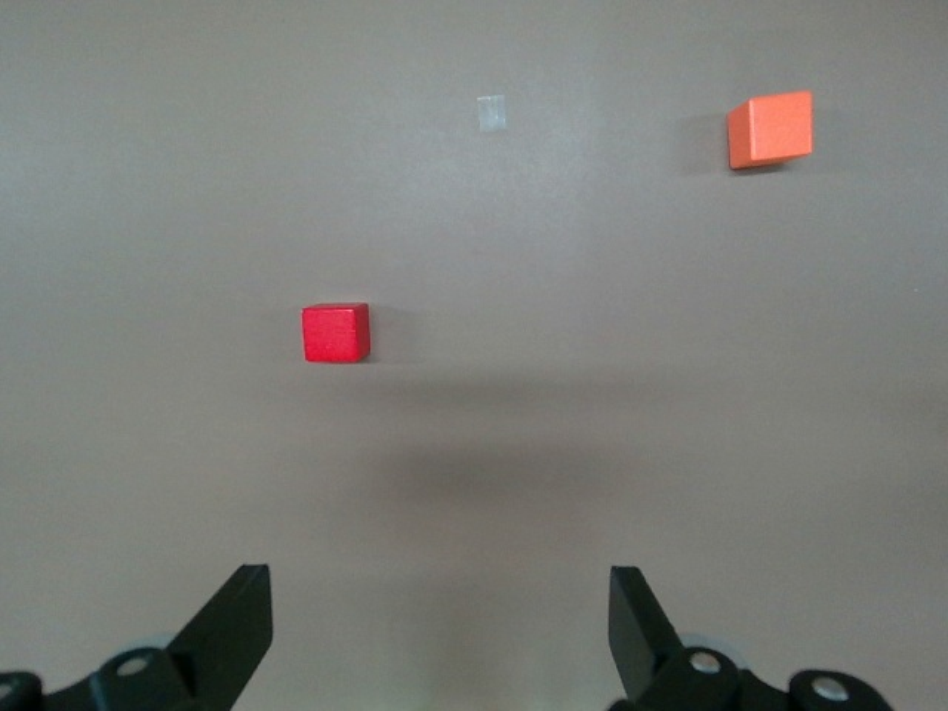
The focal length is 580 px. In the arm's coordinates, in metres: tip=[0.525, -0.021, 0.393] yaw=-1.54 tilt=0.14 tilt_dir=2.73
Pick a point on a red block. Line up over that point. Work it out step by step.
Red block: pixel (334, 326)
Spot straight below the gripper: (492, 337)
Gap right in the picture ≈ -0.137 m
Gap up in the picture ≈ 0.020 m
Picture right, in the arm's axes = (cos(yaw), sin(yaw)) = (cos(-1.54), sin(-1.54)) = (0.031, -1.000)
Picture up, in the arm's axes = (-sin(yaw), cos(yaw)) = (1.000, 0.031)
Move = gap right * picture right + gap up * picture up = -0.137 * (0.031, -1.000) + 0.020 * (1.000, 0.031) = (0.016, 0.138) m
Goal = tip + move = (0.525, -0.021) + (0.016, 0.138) = (0.541, 0.117) m
Length of the move = sqrt(0.016^2 + 0.138^2) = 0.139 m
Lined up before moving (within 0.02 m)? 0.139 >= 0.02, so no
